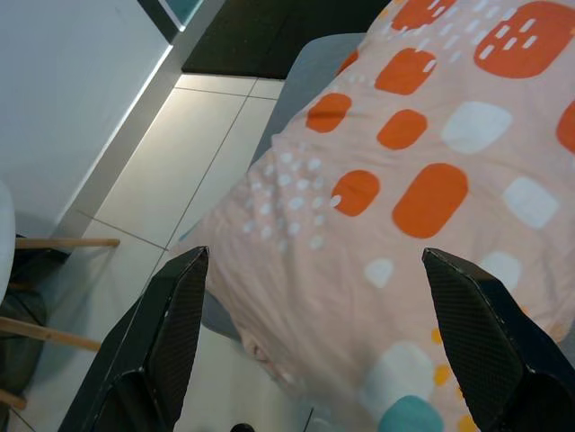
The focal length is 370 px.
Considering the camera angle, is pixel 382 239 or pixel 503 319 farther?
pixel 382 239

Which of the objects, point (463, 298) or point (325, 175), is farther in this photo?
point (325, 175)

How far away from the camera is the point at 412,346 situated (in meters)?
0.286

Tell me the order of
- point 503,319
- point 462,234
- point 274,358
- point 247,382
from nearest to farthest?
point 503,319
point 462,234
point 274,358
point 247,382

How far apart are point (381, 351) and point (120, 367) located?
265 millimetres

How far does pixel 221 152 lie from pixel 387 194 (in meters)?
0.947

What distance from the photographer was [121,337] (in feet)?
0.241

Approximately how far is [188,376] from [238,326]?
32.2 centimetres

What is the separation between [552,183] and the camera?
1.024 ft

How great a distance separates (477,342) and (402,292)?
230 millimetres

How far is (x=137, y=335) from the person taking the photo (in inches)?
2.88

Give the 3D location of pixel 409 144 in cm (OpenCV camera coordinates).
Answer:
(11.6, -6.3, 34.9)

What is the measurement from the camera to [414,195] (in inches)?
12.92

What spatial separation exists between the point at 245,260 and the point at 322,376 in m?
0.135

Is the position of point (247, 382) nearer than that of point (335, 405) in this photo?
No

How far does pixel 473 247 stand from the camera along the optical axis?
303mm

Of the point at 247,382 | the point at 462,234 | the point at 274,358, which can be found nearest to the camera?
the point at 462,234

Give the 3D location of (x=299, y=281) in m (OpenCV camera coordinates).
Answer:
(0.011, 0.066, 0.344)

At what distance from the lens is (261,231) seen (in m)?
0.384

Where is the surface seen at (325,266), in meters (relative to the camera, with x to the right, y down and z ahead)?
(0.034, 0.051, 0.334)

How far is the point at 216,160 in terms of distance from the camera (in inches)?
47.45

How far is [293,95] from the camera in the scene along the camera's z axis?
0.648m

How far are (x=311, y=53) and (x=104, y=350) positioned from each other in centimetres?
70.8
